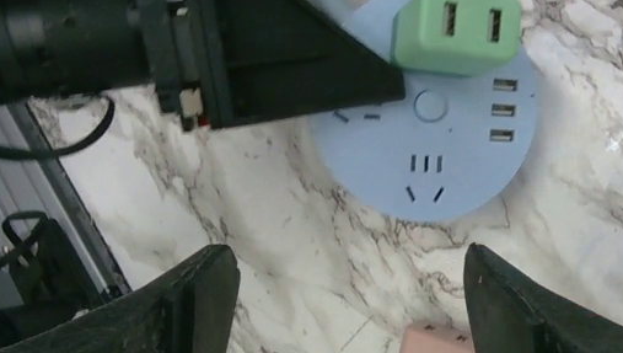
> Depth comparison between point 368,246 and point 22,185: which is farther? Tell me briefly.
Point 22,185 is deeper.
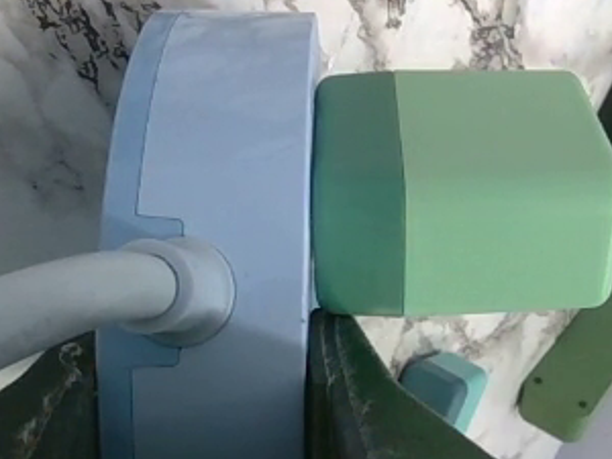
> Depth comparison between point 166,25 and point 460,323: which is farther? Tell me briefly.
Point 460,323 is deeper.
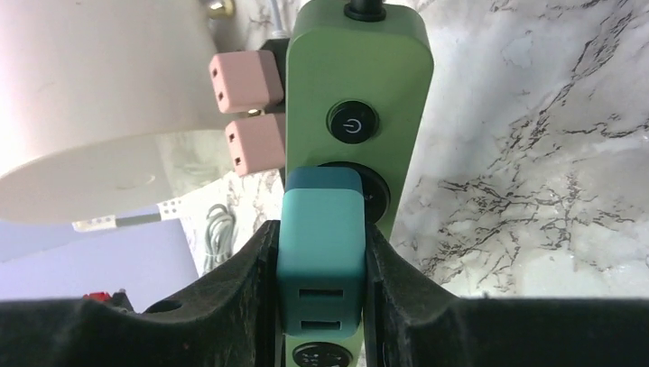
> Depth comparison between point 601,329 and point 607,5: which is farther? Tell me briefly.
Point 607,5 is deeper.
